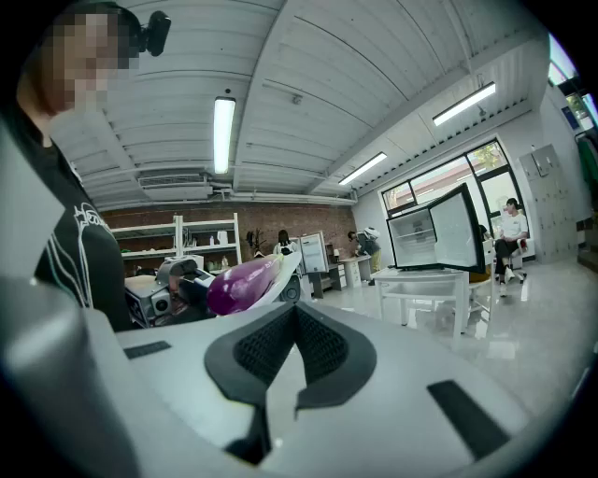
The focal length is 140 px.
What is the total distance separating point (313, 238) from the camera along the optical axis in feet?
9.147

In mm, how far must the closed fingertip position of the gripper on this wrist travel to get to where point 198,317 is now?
174

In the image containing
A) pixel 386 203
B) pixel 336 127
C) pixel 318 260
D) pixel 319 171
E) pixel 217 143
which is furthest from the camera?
pixel 386 203

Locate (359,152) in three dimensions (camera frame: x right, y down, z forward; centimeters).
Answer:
(108.7, -148.3, 221.4)

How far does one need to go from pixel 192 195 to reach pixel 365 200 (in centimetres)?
476.6

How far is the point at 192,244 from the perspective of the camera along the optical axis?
237.3cm

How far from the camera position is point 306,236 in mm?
2872

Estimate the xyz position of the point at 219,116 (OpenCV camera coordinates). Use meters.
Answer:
(-0.773, -1.158, 1.021)

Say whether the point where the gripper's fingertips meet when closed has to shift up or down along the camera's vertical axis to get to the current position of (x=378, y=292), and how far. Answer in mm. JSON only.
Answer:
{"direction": "down", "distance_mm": 488}

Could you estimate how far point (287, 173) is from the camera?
299.1 centimetres

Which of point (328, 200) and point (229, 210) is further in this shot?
point (328, 200)

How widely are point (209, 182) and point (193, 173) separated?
0.463 meters

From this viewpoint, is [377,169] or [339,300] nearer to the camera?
[339,300]

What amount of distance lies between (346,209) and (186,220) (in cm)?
462.0

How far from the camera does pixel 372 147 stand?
238.5 cm

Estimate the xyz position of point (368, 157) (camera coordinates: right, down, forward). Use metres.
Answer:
(1.557, -1.737, 2.730)

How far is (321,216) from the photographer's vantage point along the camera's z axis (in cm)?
416.7

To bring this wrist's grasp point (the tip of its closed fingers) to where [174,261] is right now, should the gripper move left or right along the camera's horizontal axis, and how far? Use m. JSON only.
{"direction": "left", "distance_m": 0.200}

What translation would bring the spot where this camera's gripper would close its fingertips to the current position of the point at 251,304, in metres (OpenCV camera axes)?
(-0.038, 0.014, 0.018)

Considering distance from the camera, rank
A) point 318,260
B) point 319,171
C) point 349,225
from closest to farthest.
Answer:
point 318,260
point 319,171
point 349,225

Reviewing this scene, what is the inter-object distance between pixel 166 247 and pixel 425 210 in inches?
151.98

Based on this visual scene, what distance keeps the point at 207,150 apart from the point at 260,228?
192.0cm

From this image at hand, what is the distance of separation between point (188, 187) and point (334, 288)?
4076 mm

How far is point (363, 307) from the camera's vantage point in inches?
83.56

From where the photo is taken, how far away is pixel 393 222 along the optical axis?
44.81 inches

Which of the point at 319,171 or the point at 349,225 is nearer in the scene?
the point at 319,171

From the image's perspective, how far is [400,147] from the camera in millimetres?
2349
